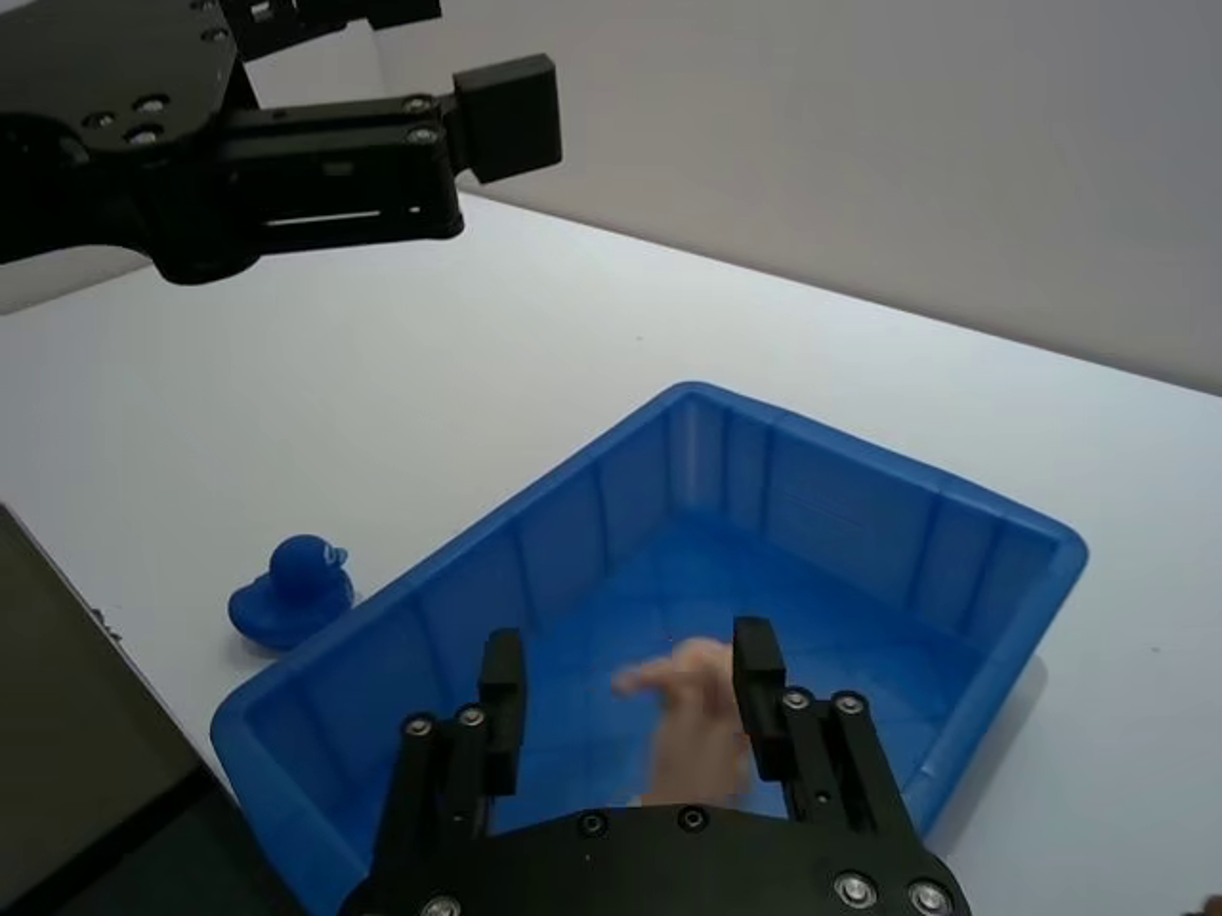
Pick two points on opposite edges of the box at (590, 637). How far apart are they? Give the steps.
Actual size ≈ 27.5 cm
Opposite edges: (241, 684), (1082, 571)
Apparent size = √((1082 − 241)² + (684 − 571)²) = 849 px
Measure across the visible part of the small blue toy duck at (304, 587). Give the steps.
Actual size ≈ 5.3 cm
Opposite edges: (253, 641), (340, 550)
Apparent size = √((340 − 253)² + (641 − 550)²) = 126 px
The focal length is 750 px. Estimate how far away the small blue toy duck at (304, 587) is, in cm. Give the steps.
Distance from the camera = focal length × actual size ÷ apparent size = 750 × 5.3 ÷ 126 = 31.5 cm
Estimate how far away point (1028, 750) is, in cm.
27.5
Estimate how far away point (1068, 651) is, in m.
0.309
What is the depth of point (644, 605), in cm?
33.6
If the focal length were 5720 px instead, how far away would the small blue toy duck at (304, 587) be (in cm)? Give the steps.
Distance from the camera = focal length × actual size ÷ apparent size = 5720 × 5.3 ÷ 126 = 240.6 cm
